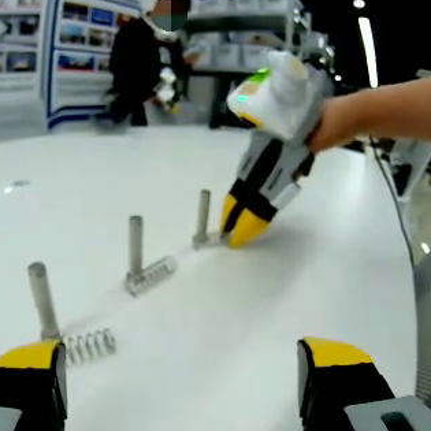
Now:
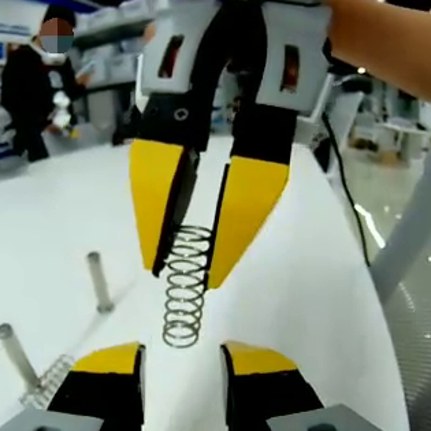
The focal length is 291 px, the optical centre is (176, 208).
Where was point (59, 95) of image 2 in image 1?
[166, 70]
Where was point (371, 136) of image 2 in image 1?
out of view
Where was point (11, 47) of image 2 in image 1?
[122, 17]
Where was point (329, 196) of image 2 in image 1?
[396, 211]
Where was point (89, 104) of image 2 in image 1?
[189, 86]
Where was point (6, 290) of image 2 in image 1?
[115, 213]
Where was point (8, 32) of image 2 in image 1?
[120, 3]
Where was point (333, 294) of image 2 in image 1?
[379, 275]
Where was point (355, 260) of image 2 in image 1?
[403, 259]
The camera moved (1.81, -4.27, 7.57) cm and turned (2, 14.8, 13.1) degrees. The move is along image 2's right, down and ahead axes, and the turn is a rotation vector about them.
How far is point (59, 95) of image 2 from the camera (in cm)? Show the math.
In image 1: (166, 70)
Lens distortion: too large to triangulate
Depth ~ 137.2 cm
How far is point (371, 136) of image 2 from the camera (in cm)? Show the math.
In image 1: out of view, so can't triangulate
Depth ~ 424.5 cm
